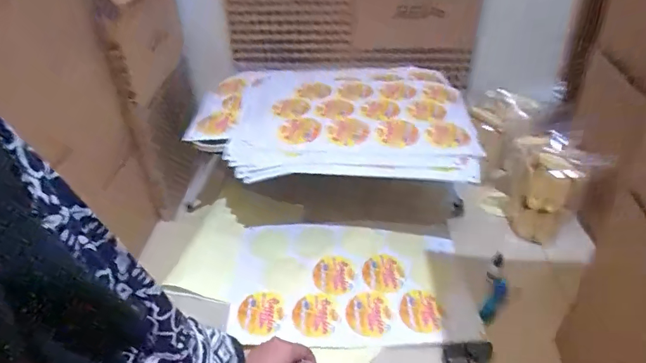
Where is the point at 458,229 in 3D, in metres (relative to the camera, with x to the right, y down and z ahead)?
(0.336, 0.120, 1.076)

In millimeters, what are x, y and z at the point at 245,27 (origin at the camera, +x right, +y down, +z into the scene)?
(-210, -418, 1186)

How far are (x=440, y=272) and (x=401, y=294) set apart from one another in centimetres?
12.8

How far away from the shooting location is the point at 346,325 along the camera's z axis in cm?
83.6

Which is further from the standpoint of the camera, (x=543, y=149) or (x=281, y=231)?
(x=281, y=231)

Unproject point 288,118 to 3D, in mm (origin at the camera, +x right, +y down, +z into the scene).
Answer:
(-80, -145, 999)

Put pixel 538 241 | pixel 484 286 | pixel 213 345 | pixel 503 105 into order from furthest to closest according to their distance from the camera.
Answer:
pixel 503 105 → pixel 538 241 → pixel 484 286 → pixel 213 345

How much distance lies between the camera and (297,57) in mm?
1226

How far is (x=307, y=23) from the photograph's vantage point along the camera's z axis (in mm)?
1171

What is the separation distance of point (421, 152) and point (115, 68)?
0.623 metres

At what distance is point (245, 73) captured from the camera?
1207 mm

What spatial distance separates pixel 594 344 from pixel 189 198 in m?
0.933

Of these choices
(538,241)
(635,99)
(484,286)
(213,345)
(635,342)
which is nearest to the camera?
(213,345)

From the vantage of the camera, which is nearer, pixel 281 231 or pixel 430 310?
pixel 430 310

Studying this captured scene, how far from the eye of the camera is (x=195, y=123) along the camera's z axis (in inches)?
40.30

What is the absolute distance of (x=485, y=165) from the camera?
122.2 centimetres

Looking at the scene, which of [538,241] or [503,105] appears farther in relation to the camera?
[503,105]

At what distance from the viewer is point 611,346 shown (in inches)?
28.14

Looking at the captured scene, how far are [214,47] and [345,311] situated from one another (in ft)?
2.650

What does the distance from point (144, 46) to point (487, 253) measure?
35.17 inches

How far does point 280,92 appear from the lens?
1.143 meters

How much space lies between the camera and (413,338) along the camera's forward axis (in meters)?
0.807

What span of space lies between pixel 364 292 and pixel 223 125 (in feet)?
1.703
